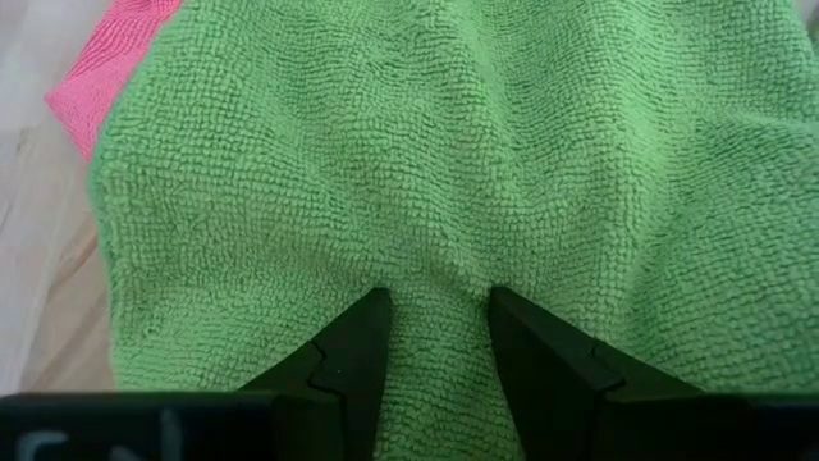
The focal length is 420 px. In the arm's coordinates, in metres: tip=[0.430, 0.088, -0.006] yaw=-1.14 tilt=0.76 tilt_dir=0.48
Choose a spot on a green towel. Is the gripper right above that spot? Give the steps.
Green towel: pixel (437, 149)
Going straight down, the gripper lands at: (446, 304)
Error right in the image ≈ -0.002 m
Error up in the image ≈ 0.039 m
Image right, in the arm's axes = (cos(yaw), sin(yaw)) = (cos(-1.14), sin(-1.14)) = (0.418, -0.909)
Image up, in the arm's axes = (-sin(yaw), cos(yaw)) = (0.909, 0.418)
Move = error right × image right + error up × image up = -0.002 × (0.418, -0.909) + 0.039 × (0.909, 0.418) = (0.035, 0.018) m
New position = tip + move = (0.430, 0.088) + (0.035, 0.018) = (0.465, 0.106) m
Distance to move = √(0.035² + 0.018²) = 0.039 m
Lined up (within 0.02 m)? 0.039 ≥ 0.02, so no
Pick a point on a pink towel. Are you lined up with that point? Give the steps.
Pink towel: pixel (81, 97)
Going straight down, the gripper lands at: (446, 304)
Error right in the image ≈ -0.113 m
Error up in the image ≈ 0.065 m
Image right, in the arm's axes = (cos(yaw), sin(yaw)) = (cos(-1.14), sin(-1.14)) = (0.418, -0.909)
Image up, in the arm's axes = (-sin(yaw), cos(yaw)) = (0.909, 0.418)
Move = error right × image right + error up × image up = -0.113 × (0.418, -0.909) + 0.065 × (0.909, 0.418) = (0.012, 0.130) m
New position = tip + move = (0.430, 0.088) + (0.012, 0.130) = (0.442, 0.218) m
Distance to move = √(0.012² + 0.130²) = 0.131 m
Lined up (within 0.02 m)? 0.131 ≥ 0.02, so no
